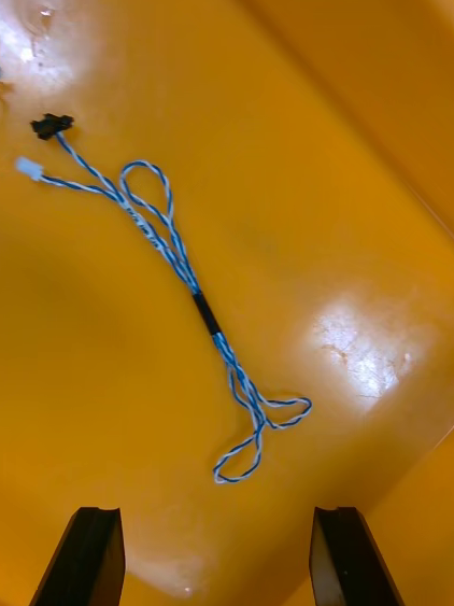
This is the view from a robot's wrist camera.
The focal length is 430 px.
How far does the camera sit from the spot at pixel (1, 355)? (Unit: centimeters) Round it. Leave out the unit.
17

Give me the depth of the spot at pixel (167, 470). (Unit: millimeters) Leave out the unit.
191

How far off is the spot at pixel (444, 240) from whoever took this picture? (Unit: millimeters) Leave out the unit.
190

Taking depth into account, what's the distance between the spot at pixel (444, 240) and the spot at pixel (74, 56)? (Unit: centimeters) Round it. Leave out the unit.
17

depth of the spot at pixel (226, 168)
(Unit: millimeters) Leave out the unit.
173

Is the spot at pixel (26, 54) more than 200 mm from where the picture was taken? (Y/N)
N.

